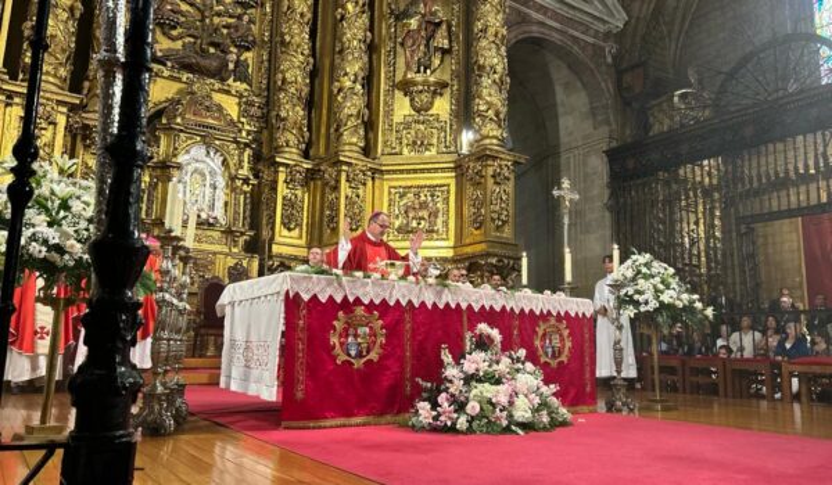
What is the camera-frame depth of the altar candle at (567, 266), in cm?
664.5
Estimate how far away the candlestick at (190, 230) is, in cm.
494.1
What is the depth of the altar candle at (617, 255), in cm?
716.0
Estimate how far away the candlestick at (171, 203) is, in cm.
466.4
